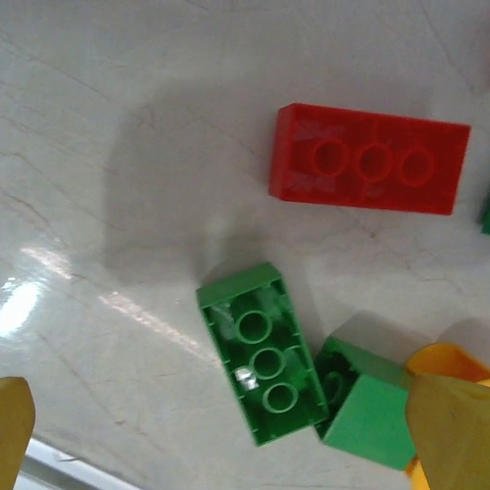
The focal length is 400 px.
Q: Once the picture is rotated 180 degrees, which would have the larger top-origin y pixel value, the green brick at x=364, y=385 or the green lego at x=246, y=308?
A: The green lego.
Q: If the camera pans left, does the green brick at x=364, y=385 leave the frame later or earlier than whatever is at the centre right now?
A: Earlier.
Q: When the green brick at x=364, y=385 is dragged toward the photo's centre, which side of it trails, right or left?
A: Right.
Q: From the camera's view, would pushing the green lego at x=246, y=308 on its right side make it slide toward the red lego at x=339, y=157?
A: No.
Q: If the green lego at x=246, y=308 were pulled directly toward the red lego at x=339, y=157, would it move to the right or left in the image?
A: Right.
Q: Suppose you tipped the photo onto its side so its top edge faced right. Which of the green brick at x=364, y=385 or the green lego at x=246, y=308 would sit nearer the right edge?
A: The green lego.
